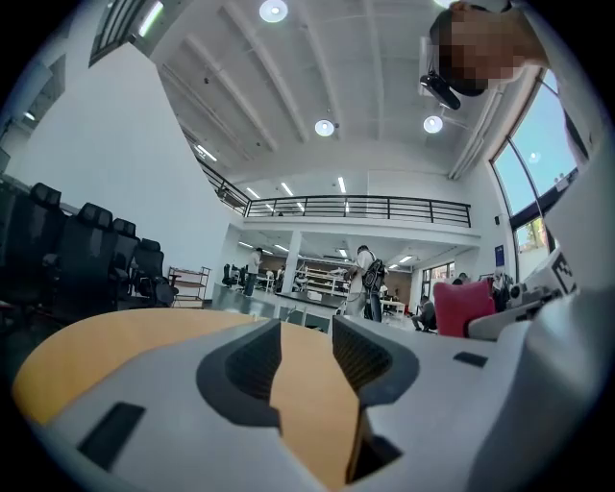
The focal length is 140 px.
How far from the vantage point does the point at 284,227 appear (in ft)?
15.035

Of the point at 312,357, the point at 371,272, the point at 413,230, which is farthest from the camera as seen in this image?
the point at 413,230

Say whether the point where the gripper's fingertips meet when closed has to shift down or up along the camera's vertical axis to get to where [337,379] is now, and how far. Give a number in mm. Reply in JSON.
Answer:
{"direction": "down", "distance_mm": 338}

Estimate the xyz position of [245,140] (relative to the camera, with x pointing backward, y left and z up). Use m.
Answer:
(-4.407, 2.236, 3.911)

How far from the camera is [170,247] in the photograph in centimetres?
193.6

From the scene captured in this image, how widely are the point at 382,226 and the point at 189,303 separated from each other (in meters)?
4.647

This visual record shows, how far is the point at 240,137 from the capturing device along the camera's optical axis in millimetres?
4254

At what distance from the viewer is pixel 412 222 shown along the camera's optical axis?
327.8cm

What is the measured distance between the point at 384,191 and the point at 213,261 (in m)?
5.056

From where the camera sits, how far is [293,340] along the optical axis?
584 mm

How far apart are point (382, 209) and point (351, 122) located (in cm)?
292.0

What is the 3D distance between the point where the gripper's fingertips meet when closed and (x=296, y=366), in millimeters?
420

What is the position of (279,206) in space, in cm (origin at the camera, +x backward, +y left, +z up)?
(-512.5, 99.7, 149.7)

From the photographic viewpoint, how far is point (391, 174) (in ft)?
13.303

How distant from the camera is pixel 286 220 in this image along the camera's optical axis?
4.558m

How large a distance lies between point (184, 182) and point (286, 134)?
3959mm

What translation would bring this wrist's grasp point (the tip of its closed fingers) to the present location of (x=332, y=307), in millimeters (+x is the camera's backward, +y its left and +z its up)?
(-1425, -273, -610)

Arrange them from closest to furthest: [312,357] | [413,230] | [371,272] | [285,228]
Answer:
1. [312,357]
2. [371,272]
3. [413,230]
4. [285,228]

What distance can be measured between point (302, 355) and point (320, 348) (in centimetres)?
11.8

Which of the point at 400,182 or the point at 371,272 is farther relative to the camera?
the point at 400,182

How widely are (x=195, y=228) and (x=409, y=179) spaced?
19.261 ft

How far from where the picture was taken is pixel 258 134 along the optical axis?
4177 mm

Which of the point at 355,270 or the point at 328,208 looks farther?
the point at 328,208

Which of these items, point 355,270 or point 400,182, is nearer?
point 355,270

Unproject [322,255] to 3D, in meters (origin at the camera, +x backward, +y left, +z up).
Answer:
(-5.544, -0.604, -0.303)

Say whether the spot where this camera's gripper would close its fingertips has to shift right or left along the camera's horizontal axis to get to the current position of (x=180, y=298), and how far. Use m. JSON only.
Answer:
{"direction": "left", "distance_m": 2.278}

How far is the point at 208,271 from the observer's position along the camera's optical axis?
8.891ft
